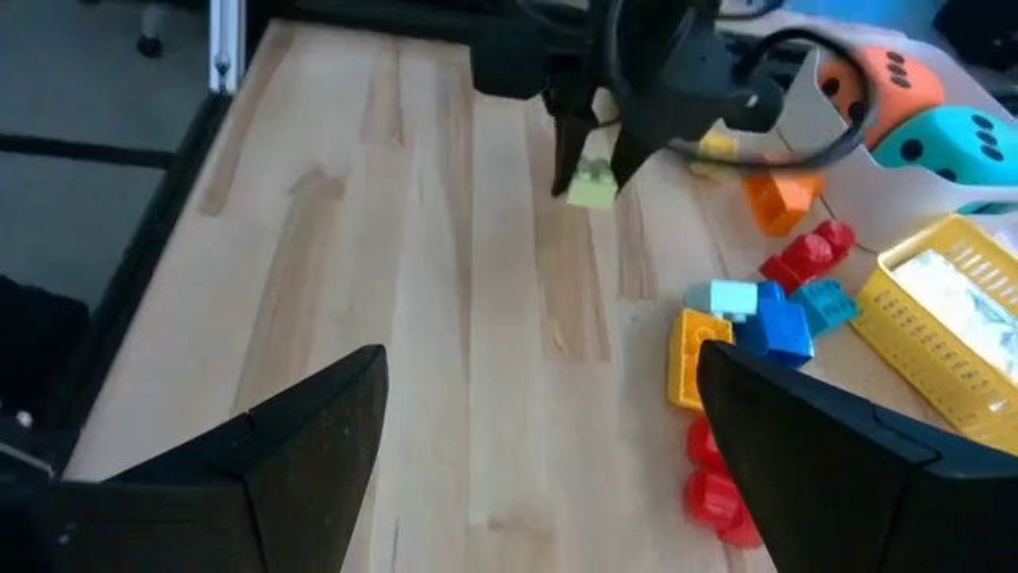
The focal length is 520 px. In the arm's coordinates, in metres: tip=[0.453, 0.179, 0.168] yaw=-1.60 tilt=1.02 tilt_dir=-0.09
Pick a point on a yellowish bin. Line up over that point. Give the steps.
Yellowish bin: at (971, 390)
Where the gripper would land: (492, 546)
Offset right in the picture ≈ 0.287 m
Offset up in the picture ≈ 0.088 m
Picture right, in the arm's axes = (cos(yaw), sin(yaw)) = (cos(-1.60), sin(-1.60)) = (-0.029, -1.000)
Picture up, in the arm's axes = (-sin(yaw), cos(yaw)) = (1.000, -0.029)
Move = offset right * picture right + offset up * picture up = 0.287 * (-0.029, -1.000) + 0.088 * (1.000, -0.029) = (0.080, -0.290) m
New position = tip + move = (0.453, 0.179) + (0.080, -0.290) = (0.533, -0.111) m
Length of the move = sqrt(0.080^2 + (-0.290)^2) = 0.301 m
Lined up before the move (within 0.02 m)? 0.301 >= 0.02, so no
